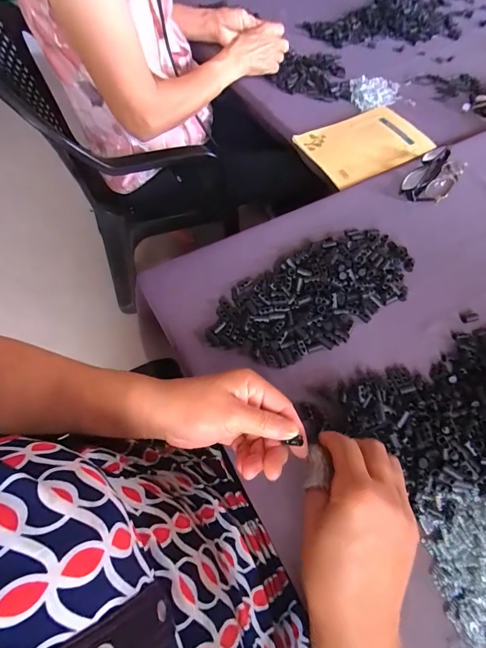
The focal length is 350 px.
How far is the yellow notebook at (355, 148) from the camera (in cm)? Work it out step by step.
Opposite edges: (292, 137), (435, 147)
Actual span: about 24.1 cm
Span in the image = sqrt((435 - 292)^2 + (147 - 137)^2) = 143 px
Depth = focal length * actual span / span in the image = 350 * 24.1 / 143 = 59.0 cm
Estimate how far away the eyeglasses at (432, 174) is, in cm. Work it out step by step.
Opposite edges: (450, 150), (408, 201)
Actual span: about 10.0 cm
Span in the image = sqrt((450 - 408)^2 + (201 - 150)^2) = 66 px
Depth = focal length * actual span / span in the image = 350 * 10.0 / 66 = 53.0 cm
